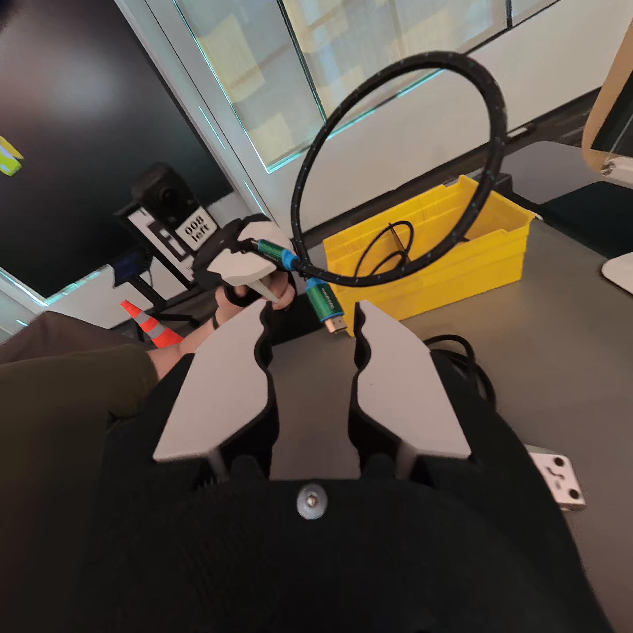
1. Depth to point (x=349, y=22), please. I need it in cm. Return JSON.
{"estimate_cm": 206.2}
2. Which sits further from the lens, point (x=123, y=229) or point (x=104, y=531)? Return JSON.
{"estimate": "point (x=123, y=229)"}
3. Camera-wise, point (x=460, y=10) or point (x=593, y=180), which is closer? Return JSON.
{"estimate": "point (x=593, y=180)"}
